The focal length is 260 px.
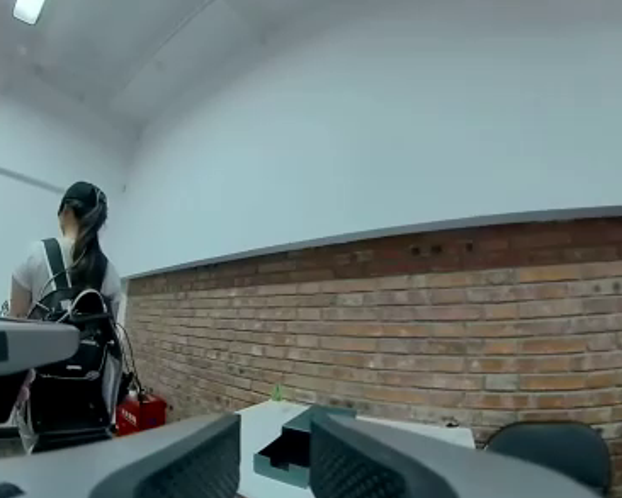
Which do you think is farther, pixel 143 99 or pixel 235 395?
pixel 143 99

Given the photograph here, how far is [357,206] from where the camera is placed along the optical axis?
37.66 inches

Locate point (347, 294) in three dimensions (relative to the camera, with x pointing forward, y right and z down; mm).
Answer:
(1022, 149, 182)

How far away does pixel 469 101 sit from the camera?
86.6cm

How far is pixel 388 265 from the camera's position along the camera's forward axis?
0.981 metres

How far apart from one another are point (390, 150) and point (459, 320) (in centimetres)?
65.9

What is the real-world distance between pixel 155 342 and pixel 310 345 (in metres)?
1.250

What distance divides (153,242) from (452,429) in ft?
6.382

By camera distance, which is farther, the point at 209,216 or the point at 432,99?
the point at 209,216

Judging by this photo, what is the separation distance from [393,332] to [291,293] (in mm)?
477

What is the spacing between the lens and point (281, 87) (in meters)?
1.385

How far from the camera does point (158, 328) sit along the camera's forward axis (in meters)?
1.561

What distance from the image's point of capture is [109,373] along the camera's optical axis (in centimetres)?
56.5

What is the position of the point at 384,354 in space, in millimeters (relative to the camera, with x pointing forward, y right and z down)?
(883, 280, 378)

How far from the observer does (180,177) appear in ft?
5.371

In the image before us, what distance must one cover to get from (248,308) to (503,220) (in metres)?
1.124

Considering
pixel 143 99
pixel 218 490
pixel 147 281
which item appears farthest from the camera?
pixel 143 99

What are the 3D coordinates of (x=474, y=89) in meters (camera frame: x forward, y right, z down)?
(0.866, 0.640, -0.627)

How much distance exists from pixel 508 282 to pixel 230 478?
0.988 metres

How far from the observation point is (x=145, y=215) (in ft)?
5.846

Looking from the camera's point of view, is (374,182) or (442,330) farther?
(374,182)

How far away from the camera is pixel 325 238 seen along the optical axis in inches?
39.19

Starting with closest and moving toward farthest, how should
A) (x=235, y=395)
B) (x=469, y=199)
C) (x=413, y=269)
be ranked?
(x=469, y=199) → (x=413, y=269) → (x=235, y=395)
